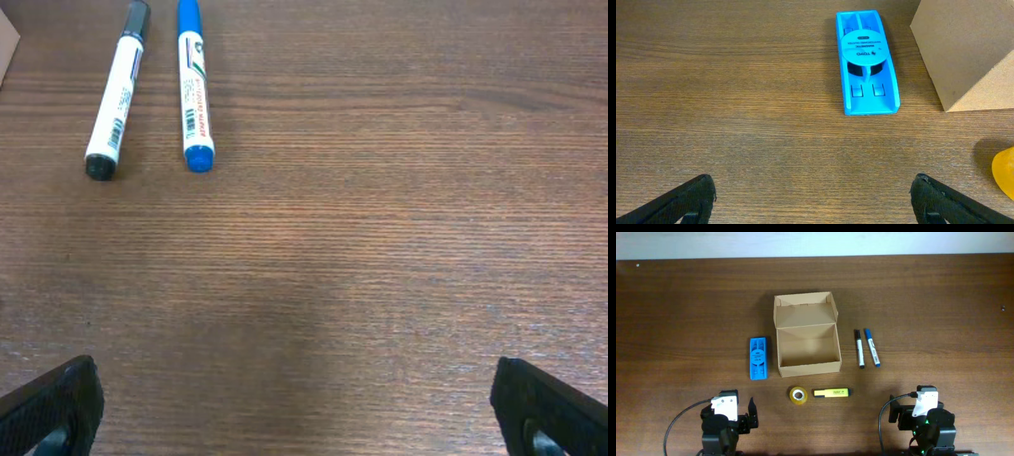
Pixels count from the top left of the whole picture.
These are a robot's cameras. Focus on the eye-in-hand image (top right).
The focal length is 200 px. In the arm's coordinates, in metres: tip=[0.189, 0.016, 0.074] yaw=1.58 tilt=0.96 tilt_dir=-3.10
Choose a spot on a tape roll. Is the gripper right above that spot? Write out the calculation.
Tape roll: at (1004, 171)
Going straight down, the gripper lands at: (819, 200)
Offset right in the picture ≈ 0.150 m
Offset up in the picture ≈ 0.020 m
Picture right, in the arm's axes = (cos(yaw), sin(yaw)) = (cos(1.58), sin(1.58)) = (-0.009, 1.000)
Picture up, in the arm's axes = (-sin(yaw), cos(yaw)) = (-1.000, -0.009)
Move = offset right × picture right + offset up × picture up = 0.150 × (-0.009, 1.000) + 0.020 × (-1.000, -0.009) = (-0.021, 0.150) m
Target = tip + move = (0.189, 0.016) + (-0.021, 0.150) = (0.168, 0.166) m
Length of the move = √((-0.021)² + 0.150²) = 0.151 m
Lined up (within 0.02 m)? 0.151 ≥ 0.02, so no
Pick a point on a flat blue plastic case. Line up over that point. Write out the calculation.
Flat blue plastic case: at (866, 61)
Going straight down, the gripper lands at: (819, 200)
Offset right in the picture ≈ 0.050 m
Offset up in the picture ≈ 0.128 m
Picture right, in the arm's axes = (cos(yaw), sin(yaw)) = (cos(1.58), sin(1.58)) = (-0.009, 1.000)
Picture up, in the arm's axes = (-sin(yaw), cos(yaw)) = (-1.000, -0.009)
Move = offset right × picture right + offset up × picture up = 0.050 × (-0.009, 1.000) + 0.128 × (-1.000, -0.009) = (-0.128, 0.049) m
Target = tip + move = (0.189, 0.016) + (-0.128, 0.049) = (0.061, 0.065) m
Length of the move = √((-0.128)² + 0.049²) = 0.137 m
Already lined up (within 0.02 m)? 0.137 ≥ 0.02, so no
